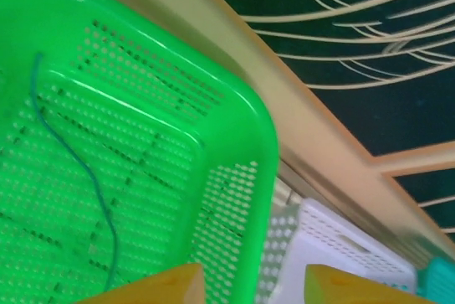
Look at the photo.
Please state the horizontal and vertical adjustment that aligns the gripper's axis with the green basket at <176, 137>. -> left by 3.3 inches, down by 2.8 inches
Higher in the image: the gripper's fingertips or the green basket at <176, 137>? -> the green basket at <176, 137>
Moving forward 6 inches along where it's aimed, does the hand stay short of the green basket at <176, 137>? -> yep
